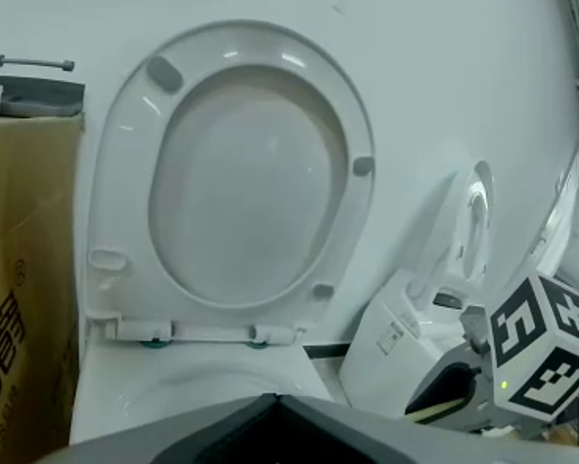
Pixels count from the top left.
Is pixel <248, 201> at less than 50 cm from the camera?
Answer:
Yep.
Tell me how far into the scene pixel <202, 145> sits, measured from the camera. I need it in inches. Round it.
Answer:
10 in.
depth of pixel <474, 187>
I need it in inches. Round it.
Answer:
29 in.
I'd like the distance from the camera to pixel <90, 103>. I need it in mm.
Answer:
338 mm.
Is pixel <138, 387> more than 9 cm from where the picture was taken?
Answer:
Yep.
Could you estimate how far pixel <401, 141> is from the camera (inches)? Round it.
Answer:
26 in.
